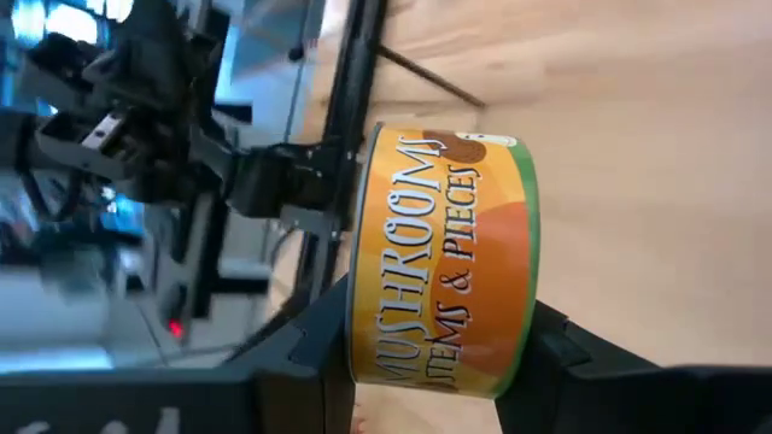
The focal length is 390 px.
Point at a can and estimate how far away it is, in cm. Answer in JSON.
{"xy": [443, 273], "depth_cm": 7.0}
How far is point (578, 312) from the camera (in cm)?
30.4
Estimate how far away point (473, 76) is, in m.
0.42
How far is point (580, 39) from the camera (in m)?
0.33
